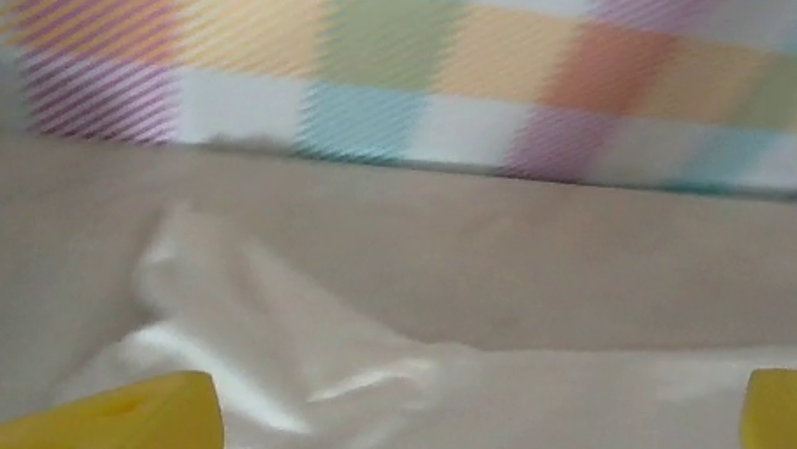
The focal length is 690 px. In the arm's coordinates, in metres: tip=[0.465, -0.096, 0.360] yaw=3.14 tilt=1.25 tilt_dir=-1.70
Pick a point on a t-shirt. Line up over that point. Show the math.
T-shirt: at (451, 399)
Spot straight below the gripper: below the image
Error right in the image ≈ 0.104 m
Error up in the image ≈ 0.156 m
Image right, in the arm's axes = (cos(yaw), sin(yaw)) = (cos(3.14), sin(3.14)) = (-1.000, 0.002)
Image up, in the arm's axes = (-sin(yaw), cos(yaw)) = (-0.002, -1.000)
Move = error right × image right + error up × image up = 0.104 × (-1.000, 0.002) + 0.156 × (-0.002, -1.000) = (-0.104, -0.156) m
Target = tip + move = (0.465, -0.096) + (-0.104, -0.156) = (0.361, -0.252) m
Distance to move = √((-0.104)² + (-0.156)²) = 0.187 m
Lined up before moving (within 0.02 m)? 0.187 ≥ 0.02, so no
